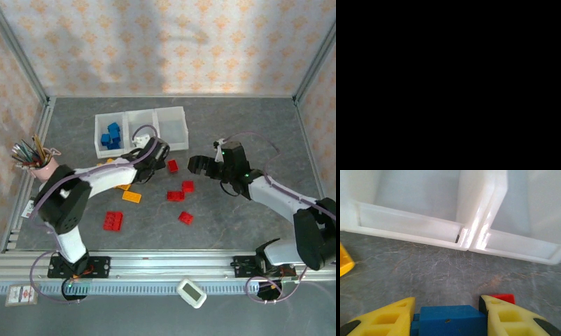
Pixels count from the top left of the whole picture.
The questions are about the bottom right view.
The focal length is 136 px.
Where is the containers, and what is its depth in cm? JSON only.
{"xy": [478, 229], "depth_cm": 12.8}
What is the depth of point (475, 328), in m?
0.075
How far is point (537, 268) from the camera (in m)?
0.199
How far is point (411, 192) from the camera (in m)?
0.173
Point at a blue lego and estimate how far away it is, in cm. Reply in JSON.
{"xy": [450, 319], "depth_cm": 7.3}
